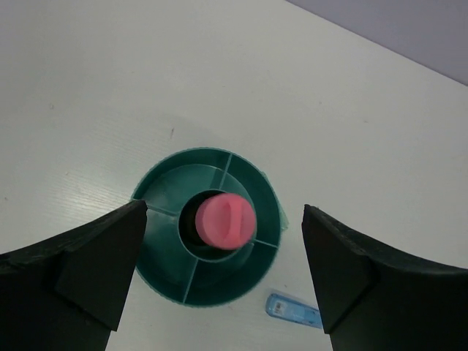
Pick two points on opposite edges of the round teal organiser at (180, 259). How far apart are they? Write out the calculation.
Real size ≈ 15.1 cm
Opposite edges: (203, 147), (213, 305)
Apparent size = √((213 - 203)² + (305 - 147)²) = 158 px
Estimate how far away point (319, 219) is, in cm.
12.1
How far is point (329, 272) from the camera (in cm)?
10.6
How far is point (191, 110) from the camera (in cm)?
38.3
